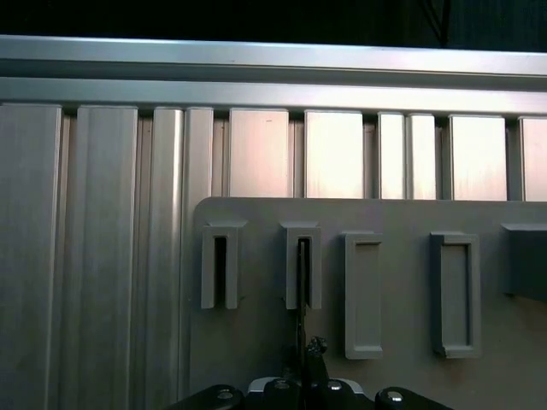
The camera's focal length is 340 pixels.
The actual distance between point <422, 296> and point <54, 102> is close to 8 inches.
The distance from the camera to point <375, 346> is 6 inches.
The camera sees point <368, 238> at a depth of 6 inches.
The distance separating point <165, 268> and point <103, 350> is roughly 2 inches.
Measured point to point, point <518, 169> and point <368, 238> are 4 inches apart.
